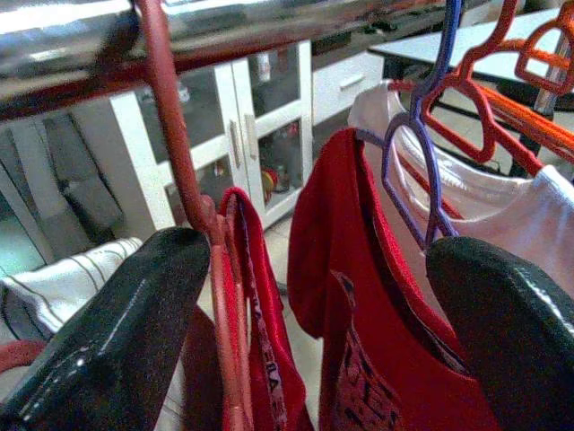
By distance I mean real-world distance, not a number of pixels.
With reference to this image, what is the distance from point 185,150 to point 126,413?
0.056 metres

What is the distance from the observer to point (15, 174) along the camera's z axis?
909mm

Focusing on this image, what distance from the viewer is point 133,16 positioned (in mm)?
86

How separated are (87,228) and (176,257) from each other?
1077 millimetres

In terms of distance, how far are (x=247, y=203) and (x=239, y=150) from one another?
768 mm

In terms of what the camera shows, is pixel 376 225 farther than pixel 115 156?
No

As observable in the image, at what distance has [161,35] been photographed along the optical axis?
0.086m

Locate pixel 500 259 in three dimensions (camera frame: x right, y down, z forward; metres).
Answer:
(0.045, 0.010, 0.077)

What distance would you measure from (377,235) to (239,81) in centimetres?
81.0

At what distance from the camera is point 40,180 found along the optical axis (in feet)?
2.920

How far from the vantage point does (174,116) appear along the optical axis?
3.37 inches

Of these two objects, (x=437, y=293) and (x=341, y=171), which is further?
(x=341, y=171)

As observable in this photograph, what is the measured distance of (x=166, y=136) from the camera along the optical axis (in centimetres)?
8.5

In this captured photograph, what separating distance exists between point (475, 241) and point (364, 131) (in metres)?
0.187

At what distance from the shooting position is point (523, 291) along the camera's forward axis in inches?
2.68

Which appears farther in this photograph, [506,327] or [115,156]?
[115,156]

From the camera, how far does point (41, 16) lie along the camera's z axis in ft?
0.257

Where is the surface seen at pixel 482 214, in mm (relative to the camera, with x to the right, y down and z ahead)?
(111, 1, 209)

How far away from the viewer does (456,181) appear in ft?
0.747

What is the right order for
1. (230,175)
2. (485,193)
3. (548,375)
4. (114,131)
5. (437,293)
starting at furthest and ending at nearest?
(230,175) > (114,131) > (485,193) > (437,293) > (548,375)

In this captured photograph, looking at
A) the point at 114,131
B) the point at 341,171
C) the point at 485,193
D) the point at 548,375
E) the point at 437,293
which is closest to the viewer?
the point at 548,375

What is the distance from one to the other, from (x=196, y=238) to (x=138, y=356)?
0.121 feet

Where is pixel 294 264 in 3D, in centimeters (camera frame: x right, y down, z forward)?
(0.6, 6.0, 42.6)
